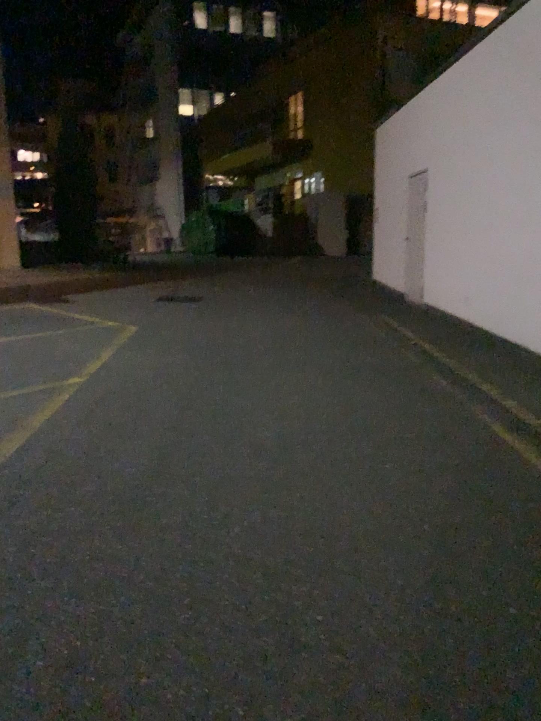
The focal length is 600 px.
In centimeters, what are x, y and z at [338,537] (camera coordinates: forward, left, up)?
(278, -32, -86)

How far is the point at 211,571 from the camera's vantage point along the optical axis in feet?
8.18

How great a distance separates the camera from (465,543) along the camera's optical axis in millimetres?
2744

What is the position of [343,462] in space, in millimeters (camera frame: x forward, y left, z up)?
(3650, -451, -663)

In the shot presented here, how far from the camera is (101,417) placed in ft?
14.5

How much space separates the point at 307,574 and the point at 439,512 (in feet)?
2.94

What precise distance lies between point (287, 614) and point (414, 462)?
167cm

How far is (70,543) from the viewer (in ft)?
8.88

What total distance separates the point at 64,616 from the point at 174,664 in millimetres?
499

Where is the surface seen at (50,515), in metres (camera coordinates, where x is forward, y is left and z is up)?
(2.96, 1.07, -0.80)

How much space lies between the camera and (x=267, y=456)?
12.2ft

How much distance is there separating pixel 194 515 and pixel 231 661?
1038 millimetres

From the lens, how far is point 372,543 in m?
2.73

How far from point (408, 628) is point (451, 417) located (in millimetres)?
2512

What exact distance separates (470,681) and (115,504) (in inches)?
73.4

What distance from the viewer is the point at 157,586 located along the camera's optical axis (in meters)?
2.39

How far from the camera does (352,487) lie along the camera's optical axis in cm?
331

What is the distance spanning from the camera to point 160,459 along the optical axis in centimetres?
367
